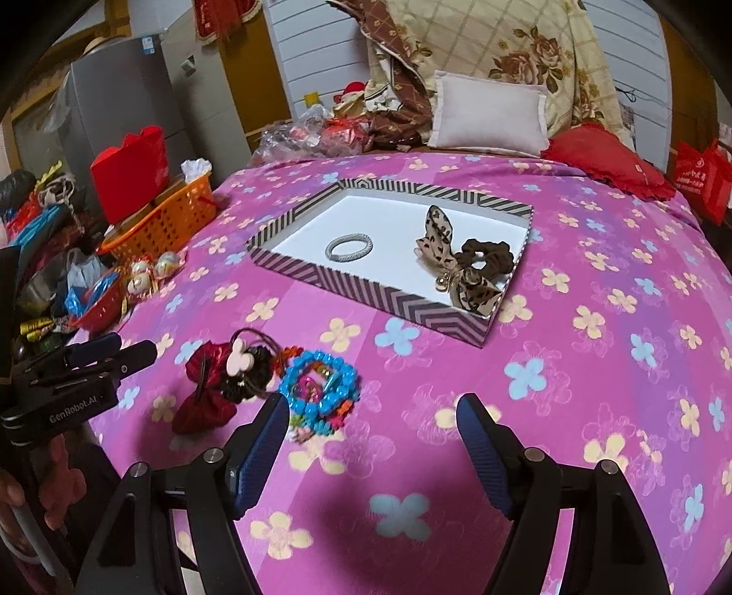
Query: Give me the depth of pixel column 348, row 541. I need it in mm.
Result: approx. 140 millimetres
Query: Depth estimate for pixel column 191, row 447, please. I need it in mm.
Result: approx. 200 millimetres
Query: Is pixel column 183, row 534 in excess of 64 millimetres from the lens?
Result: yep
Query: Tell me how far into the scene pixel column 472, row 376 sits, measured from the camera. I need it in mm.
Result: approx. 206 millimetres
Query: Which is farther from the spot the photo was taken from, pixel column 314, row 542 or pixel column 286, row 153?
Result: pixel column 286, row 153
